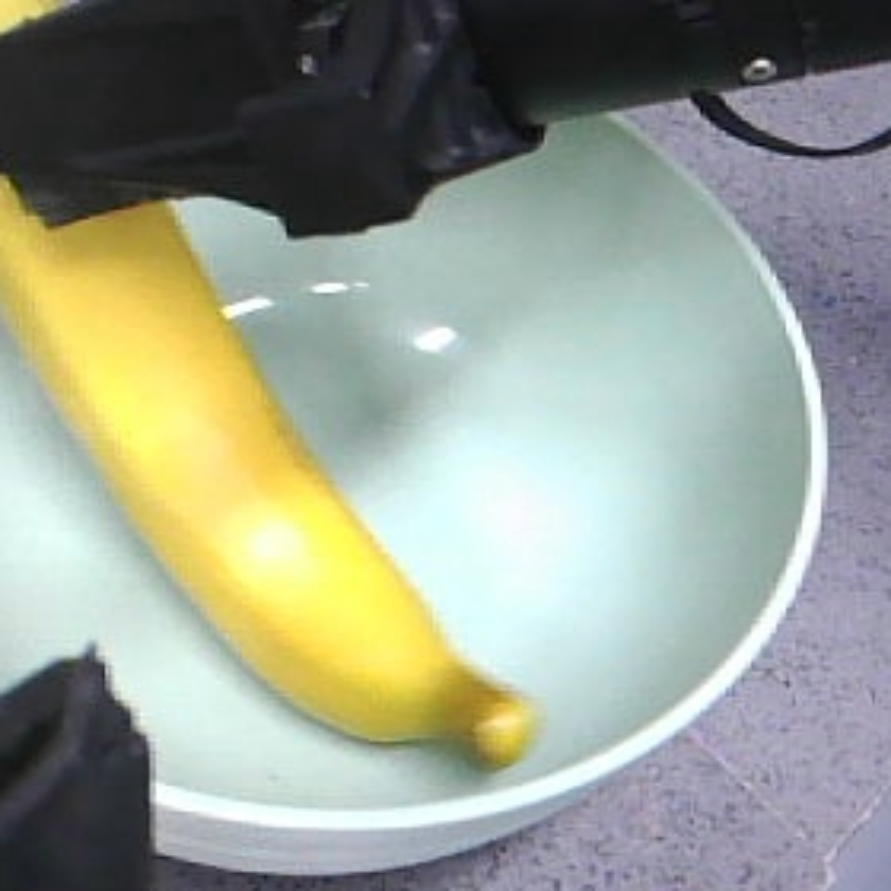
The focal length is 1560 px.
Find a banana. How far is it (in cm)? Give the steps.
Position in the image: (109, 300)
Endpoints: (67, 420), (220, 318)
Apparent size = √((220 - 67)² + (420 - 318)²) = 184 px
Physical size ≈ 3.5 cm
Depth = focal length · physical size / apparent size = 1560 · 3.5 / 184 = 29.7 cm
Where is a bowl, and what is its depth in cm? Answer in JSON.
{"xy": [555, 380], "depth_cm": 38.2}
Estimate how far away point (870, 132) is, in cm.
54.6
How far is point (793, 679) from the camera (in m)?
0.398
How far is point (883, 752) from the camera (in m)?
0.392
